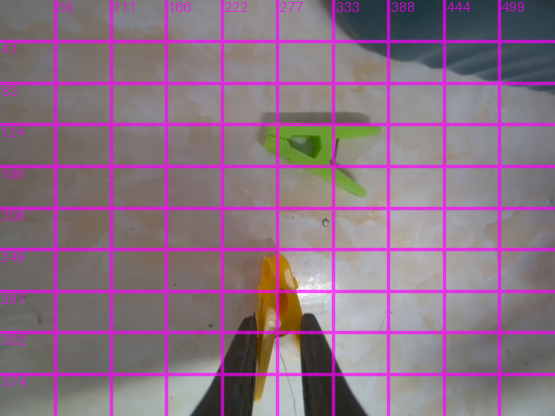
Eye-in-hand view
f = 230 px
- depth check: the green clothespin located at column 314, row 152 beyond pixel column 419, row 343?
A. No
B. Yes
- A. No
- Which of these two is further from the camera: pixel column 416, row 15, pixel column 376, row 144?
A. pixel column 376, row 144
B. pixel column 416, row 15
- A. pixel column 376, row 144
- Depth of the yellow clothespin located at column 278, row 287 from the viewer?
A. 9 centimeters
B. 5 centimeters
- A. 9 centimeters
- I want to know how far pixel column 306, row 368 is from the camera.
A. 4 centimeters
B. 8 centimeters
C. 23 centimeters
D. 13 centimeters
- B. 8 centimeters
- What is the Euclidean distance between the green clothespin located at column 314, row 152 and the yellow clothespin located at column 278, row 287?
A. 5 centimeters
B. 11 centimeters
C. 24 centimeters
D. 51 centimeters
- A. 5 centimeters
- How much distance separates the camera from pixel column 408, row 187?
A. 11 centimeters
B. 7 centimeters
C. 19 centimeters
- A. 11 centimeters
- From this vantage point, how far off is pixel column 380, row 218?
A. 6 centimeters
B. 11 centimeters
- B. 11 centimeters
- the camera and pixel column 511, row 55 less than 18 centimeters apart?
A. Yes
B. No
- A. Yes
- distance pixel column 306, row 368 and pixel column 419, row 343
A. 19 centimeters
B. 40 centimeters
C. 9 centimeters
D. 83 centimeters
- C. 9 centimeters
